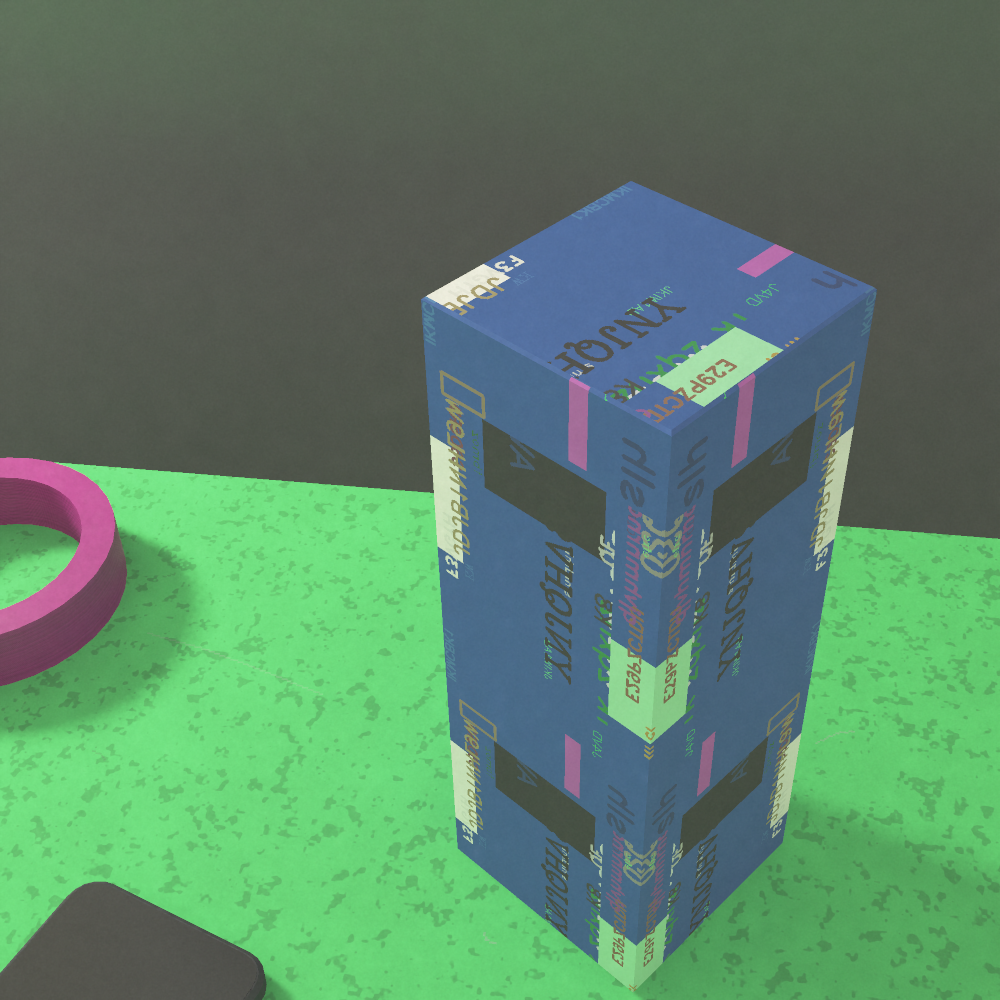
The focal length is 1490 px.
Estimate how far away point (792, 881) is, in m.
0.46
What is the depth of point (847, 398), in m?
0.35
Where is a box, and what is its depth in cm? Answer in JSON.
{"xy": [635, 555], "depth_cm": 32.2}
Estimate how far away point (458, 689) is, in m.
0.41
